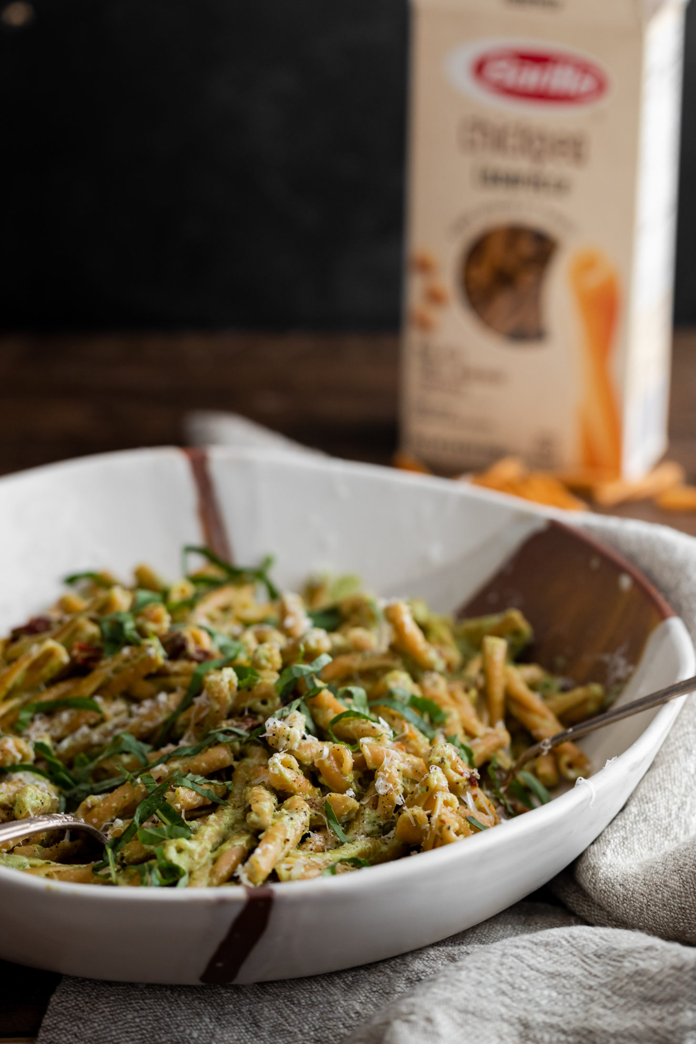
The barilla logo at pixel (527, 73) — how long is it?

About 6.3cm.

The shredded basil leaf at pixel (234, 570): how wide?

I'd put it at 0.5cm.

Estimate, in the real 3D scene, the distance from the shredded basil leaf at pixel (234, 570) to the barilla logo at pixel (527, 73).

Somewhere around 22.9cm.

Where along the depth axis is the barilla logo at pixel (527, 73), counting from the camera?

Around 72.5cm.

